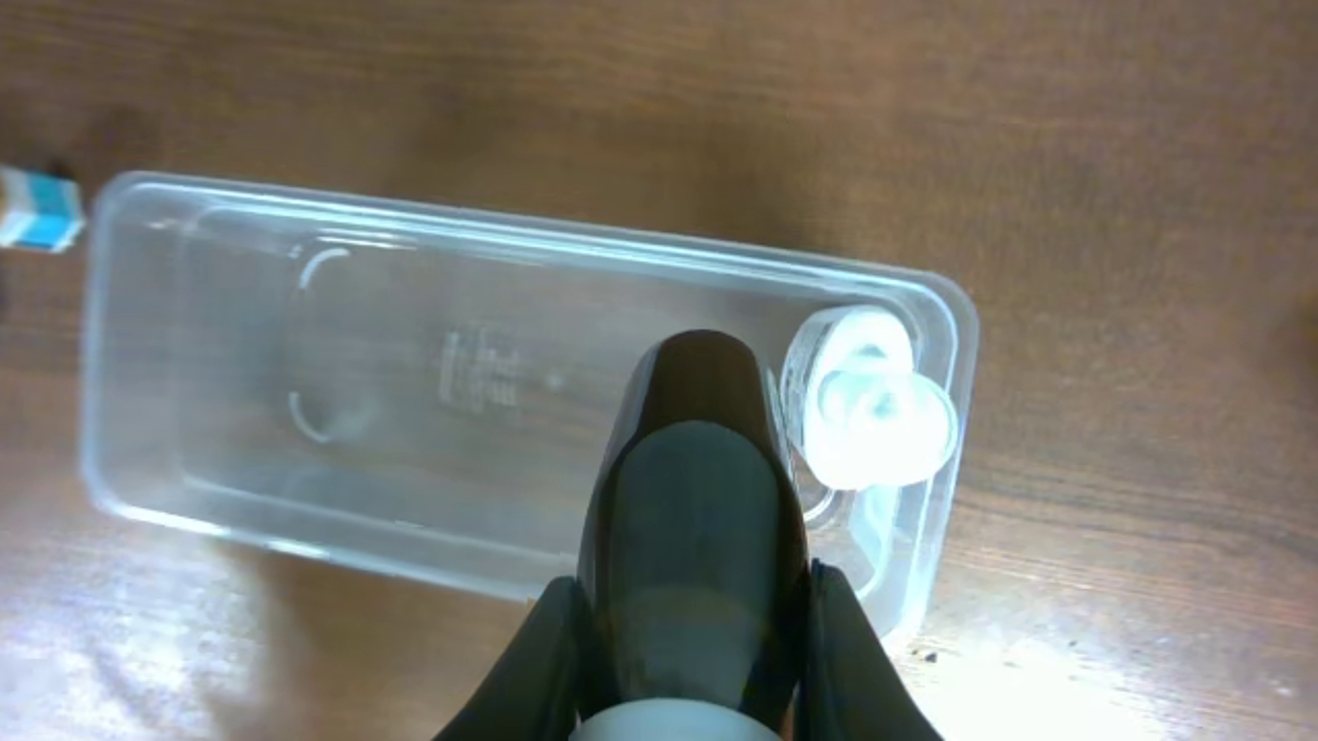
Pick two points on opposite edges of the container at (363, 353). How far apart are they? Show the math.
Actual size ~ 13.7 cm
Edge pixels: (495, 594), (542, 218)
Apparent size = sqrt((542 - 495)**2 + (594 - 218)**2) = 379 px
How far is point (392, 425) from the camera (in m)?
0.348
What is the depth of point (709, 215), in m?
0.319
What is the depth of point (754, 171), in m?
0.314
